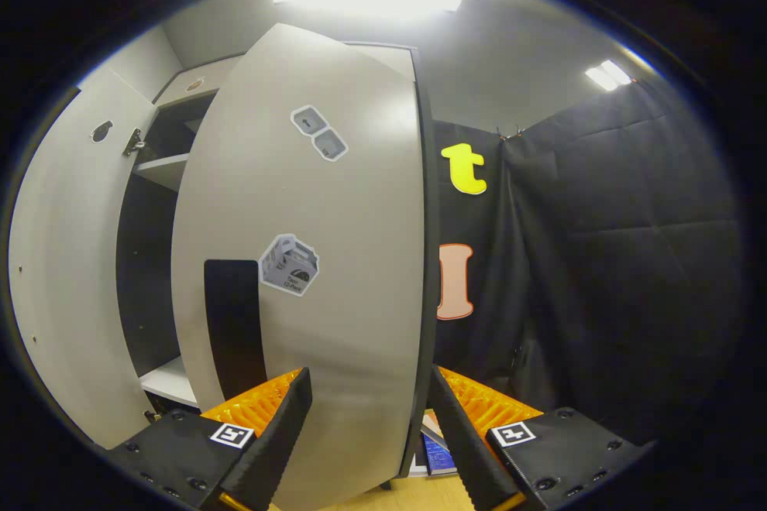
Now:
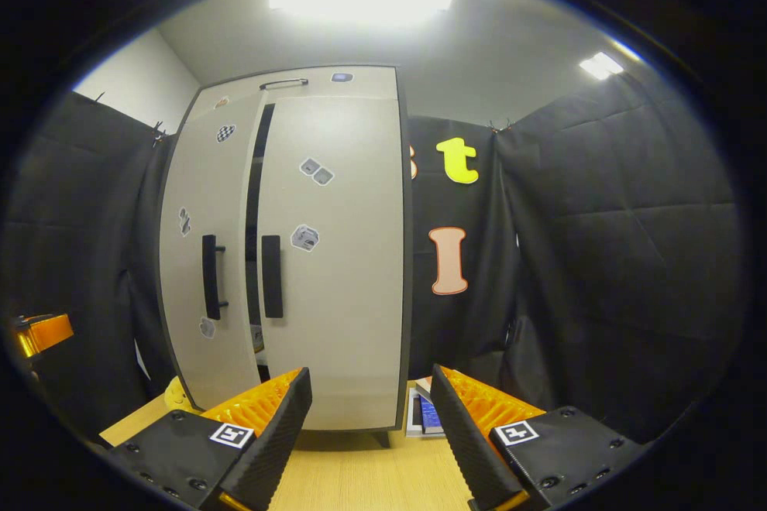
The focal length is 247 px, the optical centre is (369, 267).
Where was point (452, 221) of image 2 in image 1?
[458, 236]
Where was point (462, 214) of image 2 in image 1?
[468, 229]
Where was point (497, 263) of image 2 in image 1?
[504, 283]
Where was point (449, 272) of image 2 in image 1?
[454, 294]
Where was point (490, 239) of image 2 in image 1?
[498, 257]
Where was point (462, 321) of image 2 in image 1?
[466, 347]
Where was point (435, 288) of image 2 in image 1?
[439, 313]
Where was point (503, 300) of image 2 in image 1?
[510, 323]
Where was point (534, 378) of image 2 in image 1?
[540, 405]
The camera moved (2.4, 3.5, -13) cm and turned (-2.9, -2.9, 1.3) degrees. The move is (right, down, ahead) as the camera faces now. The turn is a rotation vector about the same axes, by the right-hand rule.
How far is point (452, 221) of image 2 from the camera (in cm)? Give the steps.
Match in image 1: (458, 236)
Lens distortion: too large to triangulate
Depth: about 98.3 cm
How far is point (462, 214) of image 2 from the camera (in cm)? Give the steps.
Match in image 1: (468, 229)
Lens distortion: too large to triangulate
Depth: about 98.9 cm
